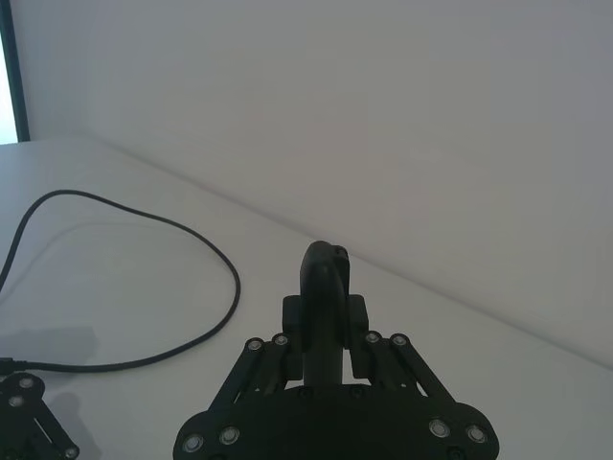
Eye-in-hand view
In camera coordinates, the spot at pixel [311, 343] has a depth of 6 inches.
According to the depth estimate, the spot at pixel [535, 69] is 12 inches from the camera.
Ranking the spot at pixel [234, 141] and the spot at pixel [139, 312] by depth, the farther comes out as the spot at pixel [234, 141].
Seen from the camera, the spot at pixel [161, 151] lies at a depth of 24 inches.
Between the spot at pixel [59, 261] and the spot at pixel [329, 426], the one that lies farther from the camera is the spot at pixel [59, 261].
